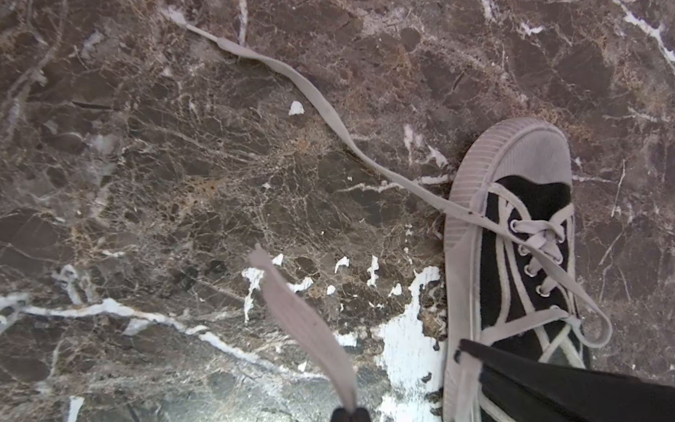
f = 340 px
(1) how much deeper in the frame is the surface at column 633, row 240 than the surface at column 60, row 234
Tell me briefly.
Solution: 14.8 cm behind.
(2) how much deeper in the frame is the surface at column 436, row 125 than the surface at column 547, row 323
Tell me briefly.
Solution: 5.8 cm behind.
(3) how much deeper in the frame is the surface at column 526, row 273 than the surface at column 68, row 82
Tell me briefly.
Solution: 3.4 cm behind.
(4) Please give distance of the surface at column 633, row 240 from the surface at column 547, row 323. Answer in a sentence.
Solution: That's roughly 21.7 cm.
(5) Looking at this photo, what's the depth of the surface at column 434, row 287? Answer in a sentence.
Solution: The camera is 25.8 cm from the surface at column 434, row 287.
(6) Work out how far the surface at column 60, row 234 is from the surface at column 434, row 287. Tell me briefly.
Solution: Roughly 24.0 cm.
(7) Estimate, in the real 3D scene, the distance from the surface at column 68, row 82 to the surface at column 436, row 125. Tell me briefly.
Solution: Roughly 23.2 cm.
